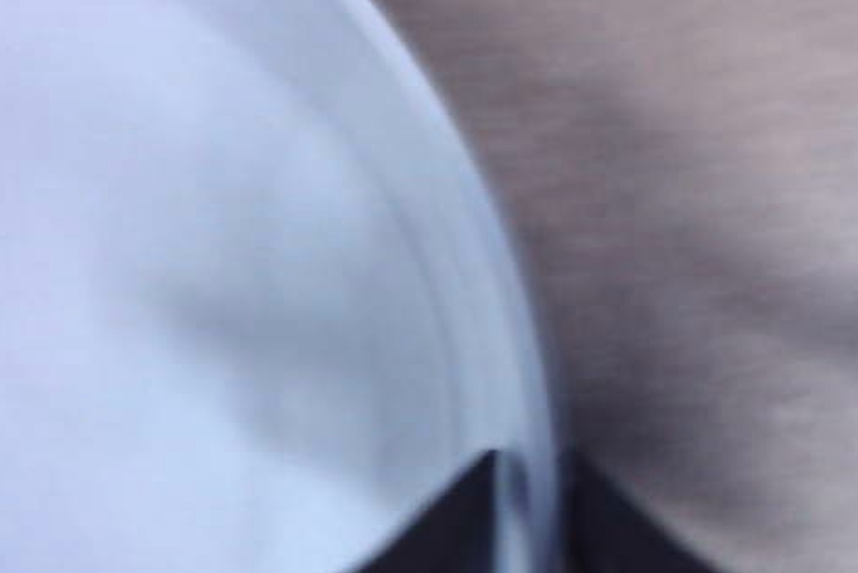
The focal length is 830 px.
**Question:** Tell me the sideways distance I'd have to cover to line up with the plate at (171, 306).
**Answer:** 7.2cm to the left, more or less.

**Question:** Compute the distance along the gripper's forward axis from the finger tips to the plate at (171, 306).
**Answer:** About 4.9cm.

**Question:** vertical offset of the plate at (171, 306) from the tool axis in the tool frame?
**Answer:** Offset is 1.4cm up.

